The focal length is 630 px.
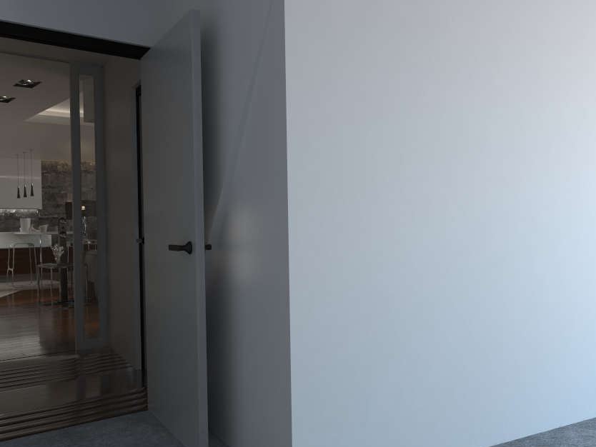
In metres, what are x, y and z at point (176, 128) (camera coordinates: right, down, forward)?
(-0.58, -0.46, 3.08)

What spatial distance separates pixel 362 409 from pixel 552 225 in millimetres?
1389

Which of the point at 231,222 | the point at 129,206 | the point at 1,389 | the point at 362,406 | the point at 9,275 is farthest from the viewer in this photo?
the point at 9,275

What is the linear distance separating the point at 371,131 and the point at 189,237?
3.21 feet

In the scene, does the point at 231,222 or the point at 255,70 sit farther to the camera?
the point at 231,222

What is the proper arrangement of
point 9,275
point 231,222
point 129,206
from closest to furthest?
1. point 231,222
2. point 129,206
3. point 9,275

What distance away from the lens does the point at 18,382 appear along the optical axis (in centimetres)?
449

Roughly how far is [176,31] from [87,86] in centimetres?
294

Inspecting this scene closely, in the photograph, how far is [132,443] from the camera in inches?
123

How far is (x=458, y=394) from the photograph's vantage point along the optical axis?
2.80m

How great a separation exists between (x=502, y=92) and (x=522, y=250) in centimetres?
77

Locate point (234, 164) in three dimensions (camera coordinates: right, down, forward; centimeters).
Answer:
(-29, -27, 289)

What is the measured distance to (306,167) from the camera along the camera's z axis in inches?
96.3

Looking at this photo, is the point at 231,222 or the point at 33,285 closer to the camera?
the point at 231,222

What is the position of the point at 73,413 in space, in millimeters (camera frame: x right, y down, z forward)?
(-1282, 1090, 3694)

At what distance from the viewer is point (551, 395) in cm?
310

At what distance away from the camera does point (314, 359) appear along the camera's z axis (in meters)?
2.45

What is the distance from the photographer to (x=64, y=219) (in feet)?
30.7

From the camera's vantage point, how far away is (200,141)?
2872 millimetres

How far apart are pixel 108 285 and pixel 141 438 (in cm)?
270

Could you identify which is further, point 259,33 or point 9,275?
point 9,275

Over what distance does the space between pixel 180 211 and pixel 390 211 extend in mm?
1039

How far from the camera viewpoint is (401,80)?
2668mm
